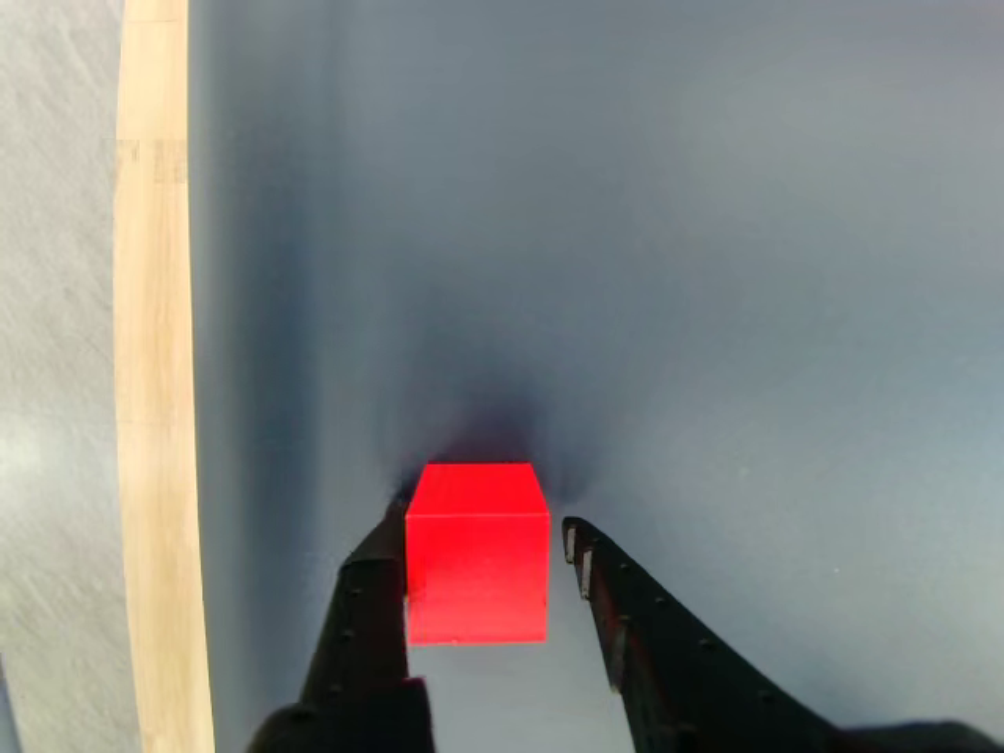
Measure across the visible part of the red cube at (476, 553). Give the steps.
Physical span ≈ 3.5 cm
Opposite edges: (405, 553), (549, 553)
Span in the image = 549 - 405 = 144 px
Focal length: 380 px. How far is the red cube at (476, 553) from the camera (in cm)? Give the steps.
Distance = focal length · physical span / span in the image = 380 · 3.5 / 144 = 9.2 cm
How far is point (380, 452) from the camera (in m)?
0.133
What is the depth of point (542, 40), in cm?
12.0
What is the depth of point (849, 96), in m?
0.122
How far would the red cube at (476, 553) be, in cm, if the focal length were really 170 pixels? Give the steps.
Distance = focal length · physical span / span in the image = 170 · 3.5 / 144 = 4.1 cm
